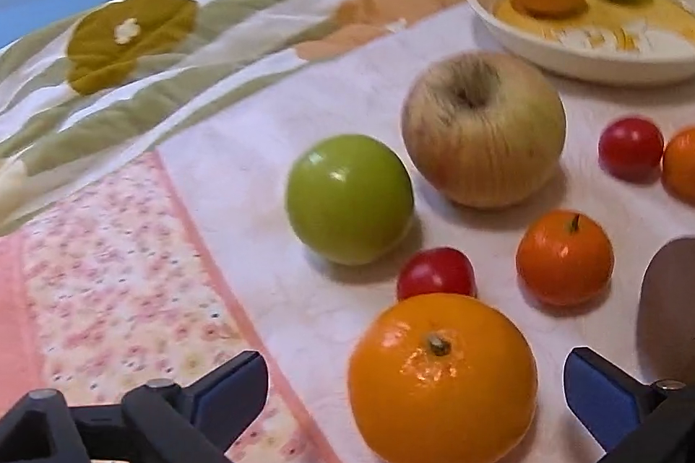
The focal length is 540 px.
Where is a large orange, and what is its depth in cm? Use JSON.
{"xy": [442, 386], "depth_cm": 15.2}
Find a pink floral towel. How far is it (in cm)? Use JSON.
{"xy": [85, 283], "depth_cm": 25.2}
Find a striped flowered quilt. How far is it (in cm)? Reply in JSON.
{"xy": [139, 38], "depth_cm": 77.6}
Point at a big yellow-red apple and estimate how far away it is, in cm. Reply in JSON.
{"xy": [483, 130], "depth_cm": 21.3}
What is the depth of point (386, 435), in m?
0.153
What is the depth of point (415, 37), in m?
0.372
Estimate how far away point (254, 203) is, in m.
0.275
